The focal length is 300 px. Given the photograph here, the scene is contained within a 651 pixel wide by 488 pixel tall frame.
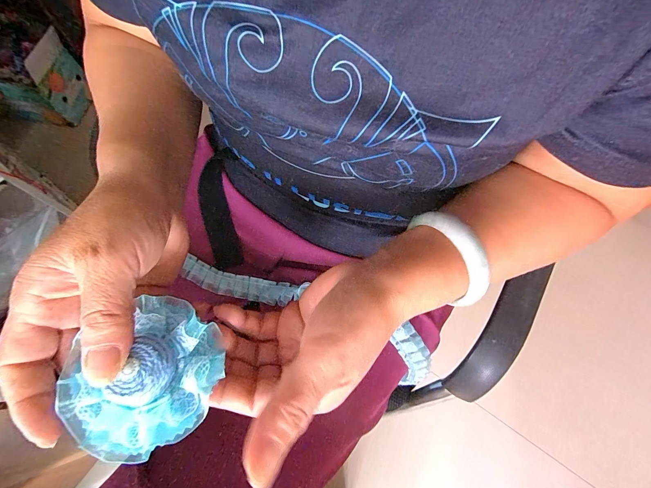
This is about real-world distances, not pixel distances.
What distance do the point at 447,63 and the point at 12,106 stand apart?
4.912ft

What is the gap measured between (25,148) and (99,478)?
1.127m

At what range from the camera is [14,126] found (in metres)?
1.059

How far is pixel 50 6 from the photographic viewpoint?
91.8 centimetres

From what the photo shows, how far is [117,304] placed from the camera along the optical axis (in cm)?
14.9

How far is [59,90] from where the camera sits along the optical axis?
102.5 centimetres

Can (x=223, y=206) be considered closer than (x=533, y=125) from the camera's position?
No

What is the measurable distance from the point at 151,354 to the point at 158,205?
0.085 m

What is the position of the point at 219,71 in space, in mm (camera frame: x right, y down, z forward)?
(-66, -108, 190)

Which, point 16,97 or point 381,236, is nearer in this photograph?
point 381,236

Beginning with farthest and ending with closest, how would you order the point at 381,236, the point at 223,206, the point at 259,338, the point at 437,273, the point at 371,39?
the point at 223,206, the point at 381,236, the point at 259,338, the point at 437,273, the point at 371,39

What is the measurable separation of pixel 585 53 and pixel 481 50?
39 millimetres

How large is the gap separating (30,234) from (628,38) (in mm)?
1052

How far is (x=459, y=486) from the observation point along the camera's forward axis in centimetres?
73.7

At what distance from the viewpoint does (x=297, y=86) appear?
0.595 feet

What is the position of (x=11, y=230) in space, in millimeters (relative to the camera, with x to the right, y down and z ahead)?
(-724, -31, 701)

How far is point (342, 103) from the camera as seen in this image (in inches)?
6.93

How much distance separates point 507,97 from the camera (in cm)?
14.4

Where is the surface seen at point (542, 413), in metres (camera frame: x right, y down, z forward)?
(0.631, 0.494, 0.886)

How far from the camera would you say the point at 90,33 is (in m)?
0.253

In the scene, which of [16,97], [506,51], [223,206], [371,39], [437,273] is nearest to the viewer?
[506,51]

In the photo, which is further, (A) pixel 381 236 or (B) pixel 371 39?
(A) pixel 381 236

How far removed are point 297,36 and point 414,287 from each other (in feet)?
0.512
